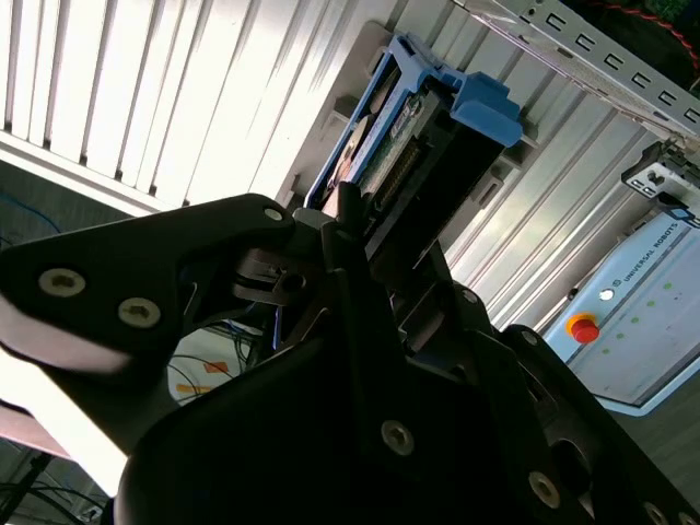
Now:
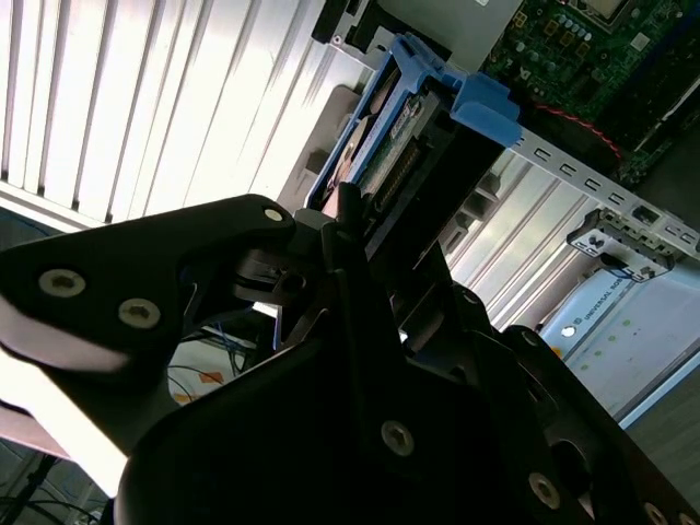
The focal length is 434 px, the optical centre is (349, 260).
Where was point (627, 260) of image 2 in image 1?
[687, 201]
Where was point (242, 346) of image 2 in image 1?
[248, 333]
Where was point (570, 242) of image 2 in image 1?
[625, 180]
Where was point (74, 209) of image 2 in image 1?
[82, 164]
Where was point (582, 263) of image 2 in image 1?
[621, 221]
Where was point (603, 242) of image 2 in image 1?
[663, 178]
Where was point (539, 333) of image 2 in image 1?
[575, 297]
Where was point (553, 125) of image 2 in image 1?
[625, 30]
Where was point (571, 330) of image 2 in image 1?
[609, 294]
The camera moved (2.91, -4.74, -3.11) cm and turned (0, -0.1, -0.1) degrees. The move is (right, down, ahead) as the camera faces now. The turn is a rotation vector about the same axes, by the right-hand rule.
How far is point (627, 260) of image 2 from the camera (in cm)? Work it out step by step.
Same point in image 1: (687, 201)
Lens distortion: small
With the camera's turn undone = (687, 201) rotated by (0, 0.1, 0.1) degrees = (688, 202)
Shift in x = 688 - 627 = 61 px
Pixels from centre = 688 - 349 = 339 px
Depth = (focal length * move right - pixels from centre * move ahead) / shift = (434 * 2.91 - 339 * (-3.11)) / 61 = (1262.94 - (-1054.29)) / 61 = 2317.23 / 61 = 38.0 cm
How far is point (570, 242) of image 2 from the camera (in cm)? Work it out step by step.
Same point in image 1: (625, 180)
Lens distortion: small
With the camera's turn undone = (625, 180) rotated by (0, 0.1, 0.1) degrees = (626, 180)
Shift in y = 180 - 242 = -62 px
Pixels from centre = 180 - 260 = -80 px
Depth = (focal length * move down - pixels from centre * move ahead) / shift = (434 * (-4.74) - (-80) * (-3.11)) / (-62) = (-2057.16 - 248.8) / (-62) = -2305.96 / (-62) = 37.2 cm
